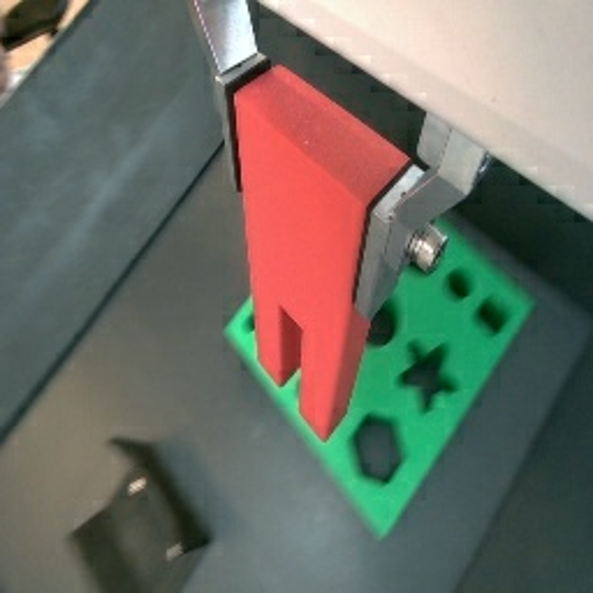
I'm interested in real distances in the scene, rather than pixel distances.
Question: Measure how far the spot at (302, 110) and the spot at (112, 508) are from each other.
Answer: 0.443 m

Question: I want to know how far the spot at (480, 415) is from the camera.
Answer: 0.386 m

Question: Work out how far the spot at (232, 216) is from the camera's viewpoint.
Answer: 0.515 m

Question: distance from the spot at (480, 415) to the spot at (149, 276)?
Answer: 0.441 m

